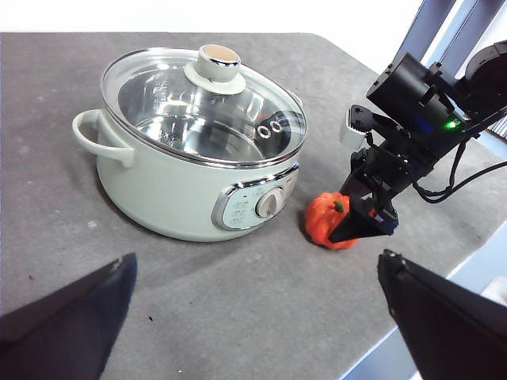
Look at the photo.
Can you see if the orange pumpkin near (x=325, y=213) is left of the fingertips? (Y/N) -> N.
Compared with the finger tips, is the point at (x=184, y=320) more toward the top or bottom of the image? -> Bottom.
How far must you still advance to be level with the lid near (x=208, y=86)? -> 28.8 cm.
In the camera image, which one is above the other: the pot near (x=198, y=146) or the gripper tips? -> The pot near (x=198, y=146).
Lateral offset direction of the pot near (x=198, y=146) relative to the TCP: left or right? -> Left.
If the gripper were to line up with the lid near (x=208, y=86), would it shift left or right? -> Left.
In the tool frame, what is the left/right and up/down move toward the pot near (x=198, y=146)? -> Left: 8.4 cm / down: 4.4 cm.
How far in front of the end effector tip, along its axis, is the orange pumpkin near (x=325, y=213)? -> 31.7 cm.
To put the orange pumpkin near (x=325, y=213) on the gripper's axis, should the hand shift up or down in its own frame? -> Down.
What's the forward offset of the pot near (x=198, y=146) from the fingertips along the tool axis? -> 37.1 cm.
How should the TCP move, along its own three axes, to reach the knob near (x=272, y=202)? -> Right: 1.4 cm / down: 8.1 cm / forward: 25.5 cm.
